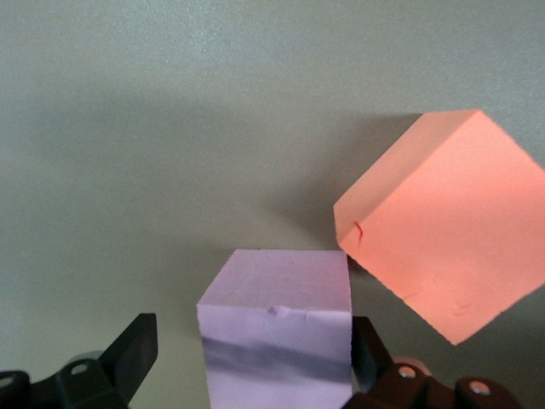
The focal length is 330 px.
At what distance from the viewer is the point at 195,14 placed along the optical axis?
0.159m

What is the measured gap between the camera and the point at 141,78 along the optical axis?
172 mm

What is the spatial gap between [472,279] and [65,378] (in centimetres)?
13.5

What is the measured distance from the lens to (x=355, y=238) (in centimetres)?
11.6

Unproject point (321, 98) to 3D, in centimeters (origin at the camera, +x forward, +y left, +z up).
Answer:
(16.1, -2.3, 5.3)

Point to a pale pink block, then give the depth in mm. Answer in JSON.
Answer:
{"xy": [277, 336], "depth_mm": 129}

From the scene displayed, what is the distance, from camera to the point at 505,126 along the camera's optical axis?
15.1cm

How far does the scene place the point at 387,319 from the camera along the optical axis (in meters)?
0.186

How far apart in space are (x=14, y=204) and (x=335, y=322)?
0.207 meters

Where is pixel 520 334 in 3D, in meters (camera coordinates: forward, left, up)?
(0.176, -0.132, -0.068)

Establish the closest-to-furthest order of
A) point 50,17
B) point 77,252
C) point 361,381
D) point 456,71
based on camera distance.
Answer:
point 361,381 → point 456,71 → point 50,17 → point 77,252

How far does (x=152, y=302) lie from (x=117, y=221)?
0.056 metres

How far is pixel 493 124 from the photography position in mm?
99

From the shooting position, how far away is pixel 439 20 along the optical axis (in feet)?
0.475

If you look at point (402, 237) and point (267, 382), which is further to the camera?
point (267, 382)

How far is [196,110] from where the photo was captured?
17.2 cm

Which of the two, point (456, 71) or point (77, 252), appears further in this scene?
point (77, 252)

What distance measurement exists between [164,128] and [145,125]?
11 mm
